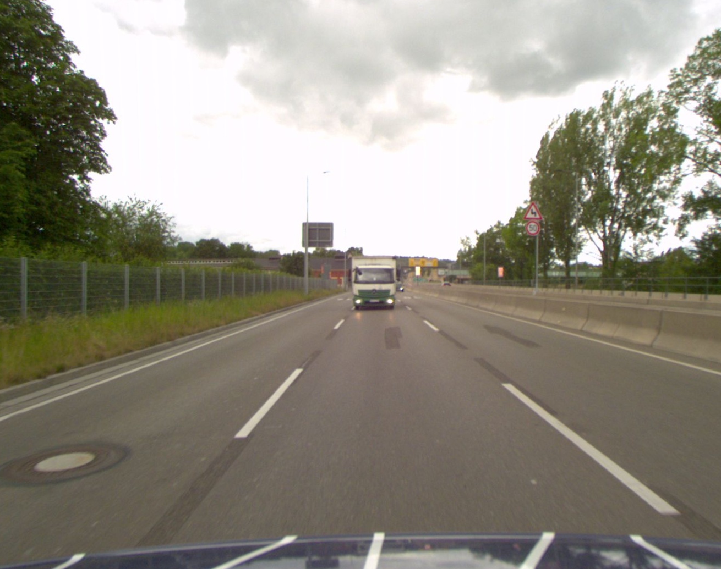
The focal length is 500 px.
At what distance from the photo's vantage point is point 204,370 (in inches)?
397

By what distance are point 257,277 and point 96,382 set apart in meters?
26.0

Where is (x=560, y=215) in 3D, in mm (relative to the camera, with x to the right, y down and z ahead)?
(20016, -6870, 48969)

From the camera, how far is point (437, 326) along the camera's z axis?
16968 mm

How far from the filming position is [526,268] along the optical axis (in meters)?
78.5

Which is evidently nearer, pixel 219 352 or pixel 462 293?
pixel 219 352

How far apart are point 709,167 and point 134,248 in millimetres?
52906

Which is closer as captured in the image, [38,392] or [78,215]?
[38,392]

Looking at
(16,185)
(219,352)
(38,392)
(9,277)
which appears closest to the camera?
(38,392)

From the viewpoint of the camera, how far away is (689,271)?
134 ft

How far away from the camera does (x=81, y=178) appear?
74.9 ft

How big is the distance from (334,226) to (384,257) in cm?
1998

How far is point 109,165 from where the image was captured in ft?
77.7

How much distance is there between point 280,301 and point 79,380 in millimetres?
20862

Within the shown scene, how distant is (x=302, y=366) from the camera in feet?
33.1

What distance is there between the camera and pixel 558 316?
15.8 meters

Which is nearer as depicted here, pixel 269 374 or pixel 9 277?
pixel 269 374

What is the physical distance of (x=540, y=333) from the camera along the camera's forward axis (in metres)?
13.9

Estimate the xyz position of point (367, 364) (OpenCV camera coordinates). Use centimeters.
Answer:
(17, 161, 1003)

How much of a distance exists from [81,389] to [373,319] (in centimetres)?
1375

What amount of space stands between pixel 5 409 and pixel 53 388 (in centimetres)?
107

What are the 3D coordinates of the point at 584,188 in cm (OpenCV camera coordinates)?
(2492, -1053, 5435)

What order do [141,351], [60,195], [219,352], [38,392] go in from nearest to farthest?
[38,392]
[141,351]
[219,352]
[60,195]
